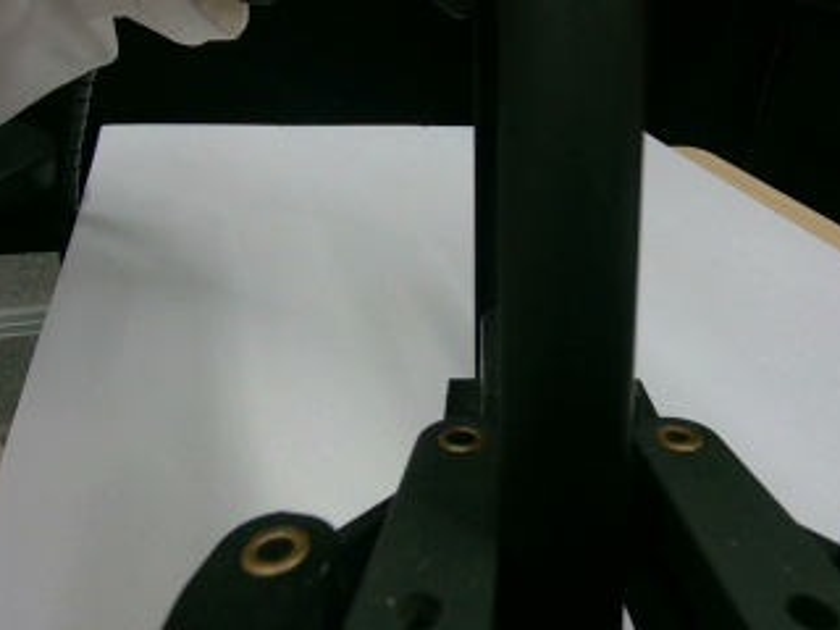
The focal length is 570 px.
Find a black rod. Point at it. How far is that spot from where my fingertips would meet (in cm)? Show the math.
Where the fingertips would meet: at (534, 346), depth ≈ 11.2 cm
Black rod: at (570, 40), depth ≈ 4.5 cm
Forward = object depth − fingertip depth = 4.5 − 11.2 = -6.7 cm
Right of the fingertips ≈ -0.2 cm
Down from the fingertips ≈ -2.8 cm
Straight-line distance = √(forward² + right² + down²) = √((-6.7)² + (-0.2)² + (-2.8)²) = 7.3 cm
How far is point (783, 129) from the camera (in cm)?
147.9
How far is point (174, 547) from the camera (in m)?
0.176
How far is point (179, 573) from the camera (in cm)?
17.0
